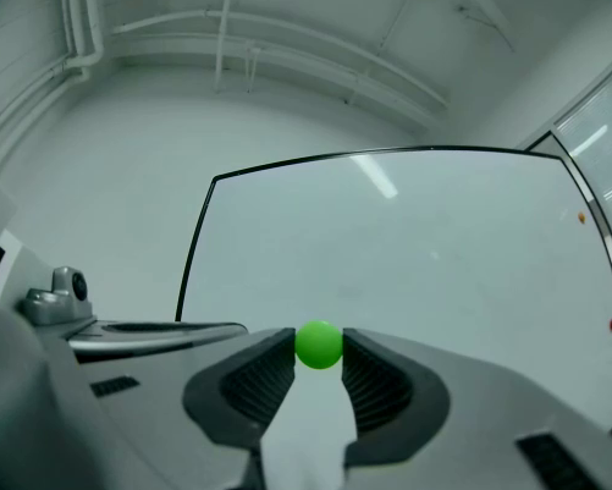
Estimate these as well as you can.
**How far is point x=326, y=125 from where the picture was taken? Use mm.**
1433

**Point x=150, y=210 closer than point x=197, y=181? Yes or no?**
Yes.

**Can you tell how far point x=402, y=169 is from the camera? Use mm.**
376

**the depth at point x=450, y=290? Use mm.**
261

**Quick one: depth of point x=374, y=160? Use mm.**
405

